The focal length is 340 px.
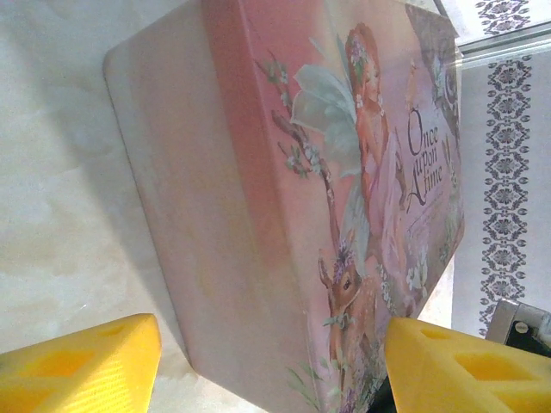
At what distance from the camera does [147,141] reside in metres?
0.137

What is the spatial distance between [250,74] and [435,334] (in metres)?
0.081

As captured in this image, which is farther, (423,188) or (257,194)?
(423,188)

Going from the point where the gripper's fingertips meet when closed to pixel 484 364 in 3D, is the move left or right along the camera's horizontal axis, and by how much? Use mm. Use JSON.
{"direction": "right", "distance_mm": 45}

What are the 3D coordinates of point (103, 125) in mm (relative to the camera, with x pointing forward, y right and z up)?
(144, -71, 36)

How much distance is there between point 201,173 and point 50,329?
86 mm

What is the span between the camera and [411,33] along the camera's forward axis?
184 millimetres

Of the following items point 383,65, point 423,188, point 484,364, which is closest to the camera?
point 484,364

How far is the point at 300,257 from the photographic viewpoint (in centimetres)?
10.8

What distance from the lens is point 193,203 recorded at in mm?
130

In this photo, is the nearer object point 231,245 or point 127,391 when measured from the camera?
point 127,391

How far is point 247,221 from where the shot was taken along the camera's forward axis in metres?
0.113

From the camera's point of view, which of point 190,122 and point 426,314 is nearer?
point 190,122

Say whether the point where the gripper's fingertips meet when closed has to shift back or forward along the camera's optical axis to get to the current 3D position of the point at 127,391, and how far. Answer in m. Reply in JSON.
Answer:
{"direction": "back", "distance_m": 0.019}

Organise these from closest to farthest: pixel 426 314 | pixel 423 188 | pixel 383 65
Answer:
pixel 383 65 < pixel 423 188 < pixel 426 314

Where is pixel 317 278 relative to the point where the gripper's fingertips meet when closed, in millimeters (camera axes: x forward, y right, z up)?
(21, 15, 11)

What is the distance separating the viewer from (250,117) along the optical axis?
3.85 inches

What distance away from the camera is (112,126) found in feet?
0.483

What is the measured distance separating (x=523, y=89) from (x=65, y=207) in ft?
2.646

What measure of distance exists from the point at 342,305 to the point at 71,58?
0.144 meters

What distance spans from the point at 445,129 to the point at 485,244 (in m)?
0.540

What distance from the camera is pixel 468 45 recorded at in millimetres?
686

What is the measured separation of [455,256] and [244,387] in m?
0.680

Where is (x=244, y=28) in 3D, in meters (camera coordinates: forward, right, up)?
(0.089, -0.007, 0.048)

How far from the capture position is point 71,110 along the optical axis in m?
0.134

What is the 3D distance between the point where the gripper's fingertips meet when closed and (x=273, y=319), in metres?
0.028

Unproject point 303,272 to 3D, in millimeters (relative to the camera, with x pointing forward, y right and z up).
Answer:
(109, 11, -20)
